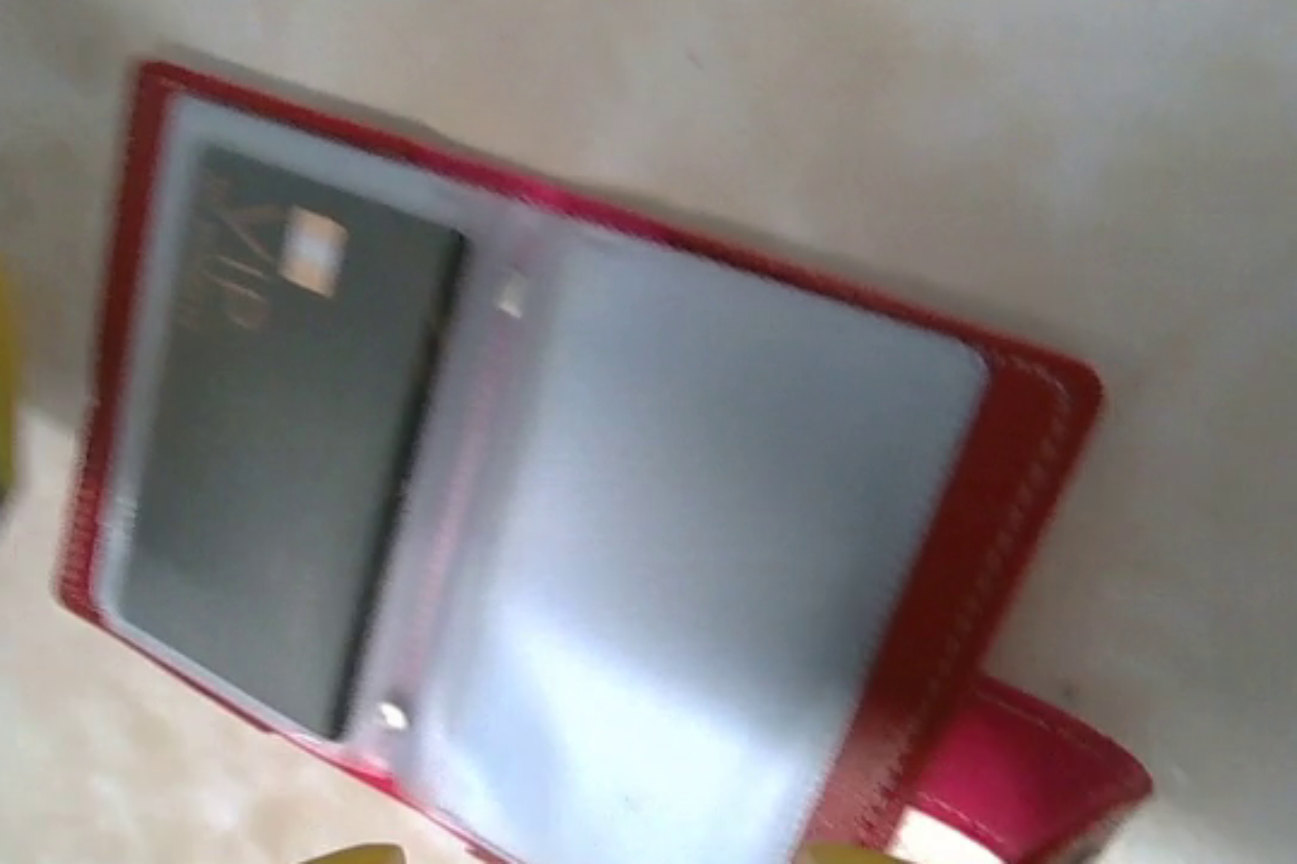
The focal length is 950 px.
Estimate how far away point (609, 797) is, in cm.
14.8
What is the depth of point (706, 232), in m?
0.129
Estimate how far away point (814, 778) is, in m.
0.133
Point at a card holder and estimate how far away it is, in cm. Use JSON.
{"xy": [715, 504], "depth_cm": 13.1}
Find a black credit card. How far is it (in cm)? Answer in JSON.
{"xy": [314, 292], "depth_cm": 14.6}
